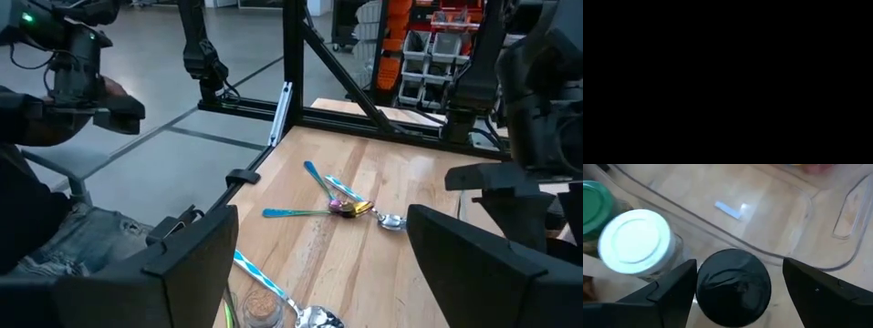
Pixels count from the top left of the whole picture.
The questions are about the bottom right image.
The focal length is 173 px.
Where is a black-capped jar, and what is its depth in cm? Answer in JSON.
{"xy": [733, 287], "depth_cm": 8.7}
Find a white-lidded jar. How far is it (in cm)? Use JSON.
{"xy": [636, 244], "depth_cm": 11.0}
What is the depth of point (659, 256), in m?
0.108
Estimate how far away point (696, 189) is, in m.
0.259
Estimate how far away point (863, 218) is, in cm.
25.1
